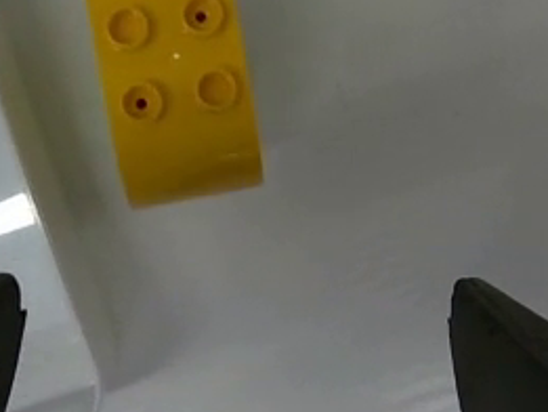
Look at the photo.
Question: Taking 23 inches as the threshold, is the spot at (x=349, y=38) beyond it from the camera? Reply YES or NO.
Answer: NO

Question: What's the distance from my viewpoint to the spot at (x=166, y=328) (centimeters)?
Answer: 25.5

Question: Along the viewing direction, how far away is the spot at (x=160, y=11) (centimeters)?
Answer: 17.5

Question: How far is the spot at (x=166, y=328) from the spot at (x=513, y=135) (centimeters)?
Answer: 12.4

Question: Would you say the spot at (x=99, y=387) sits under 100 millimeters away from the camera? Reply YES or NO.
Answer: NO

